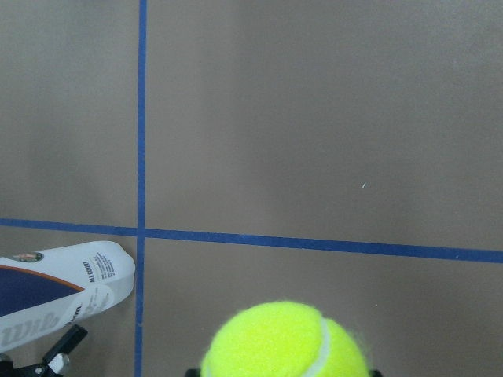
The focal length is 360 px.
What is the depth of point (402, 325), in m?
0.32
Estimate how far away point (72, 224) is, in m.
0.45
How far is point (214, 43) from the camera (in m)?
0.38
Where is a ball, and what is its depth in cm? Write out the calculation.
Position in the image: (281, 338)
Edge pixels: (213, 339), (353, 339)
Apparent size = 353 - 213 = 140 px
True size ~ 5.5 cm
Distance = focal length * true size / apparent size = 360 * 5.5 / 140 = 14.1 cm
